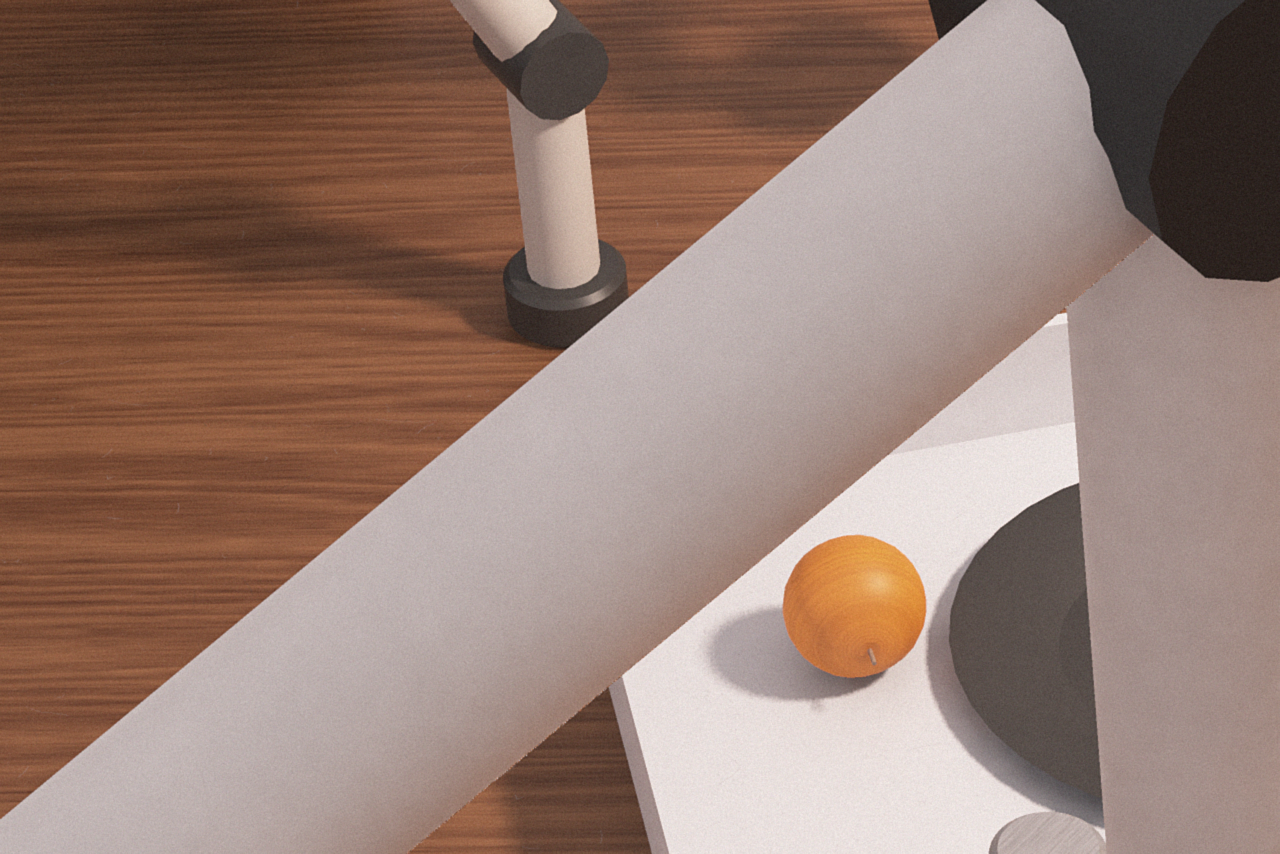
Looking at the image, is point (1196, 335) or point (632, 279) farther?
point (632, 279)

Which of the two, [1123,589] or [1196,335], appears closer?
[1196,335]

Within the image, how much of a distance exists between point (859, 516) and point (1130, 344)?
1013 millimetres

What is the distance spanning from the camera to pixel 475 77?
2.340 meters

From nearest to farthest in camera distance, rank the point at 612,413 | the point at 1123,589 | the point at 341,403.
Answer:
1. the point at 612,413
2. the point at 1123,589
3. the point at 341,403

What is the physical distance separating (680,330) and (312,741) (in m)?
0.138

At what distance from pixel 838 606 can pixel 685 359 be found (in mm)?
943

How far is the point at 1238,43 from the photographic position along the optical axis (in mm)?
869

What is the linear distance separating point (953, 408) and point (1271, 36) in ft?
3.717

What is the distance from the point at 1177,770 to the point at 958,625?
808 millimetres

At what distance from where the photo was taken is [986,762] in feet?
5.991

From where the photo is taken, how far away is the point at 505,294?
2122 mm

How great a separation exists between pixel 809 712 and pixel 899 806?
0.270 ft

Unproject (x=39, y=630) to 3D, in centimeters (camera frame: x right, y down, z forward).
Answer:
(-32.6, 11.1, 196.0)

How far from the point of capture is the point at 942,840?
5.863 ft

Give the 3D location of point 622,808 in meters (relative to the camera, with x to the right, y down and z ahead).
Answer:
(-0.009, 0.193, 1.824)

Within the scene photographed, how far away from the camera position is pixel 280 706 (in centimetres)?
90.1

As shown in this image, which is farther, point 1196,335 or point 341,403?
point 341,403

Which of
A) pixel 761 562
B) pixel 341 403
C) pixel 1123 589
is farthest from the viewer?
pixel 341 403

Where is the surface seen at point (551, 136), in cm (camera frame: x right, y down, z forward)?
(-5.0, -16.4, 203.4)

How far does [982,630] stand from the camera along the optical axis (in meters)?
1.881

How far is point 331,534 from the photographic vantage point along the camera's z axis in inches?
78.87

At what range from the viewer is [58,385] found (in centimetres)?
212.4
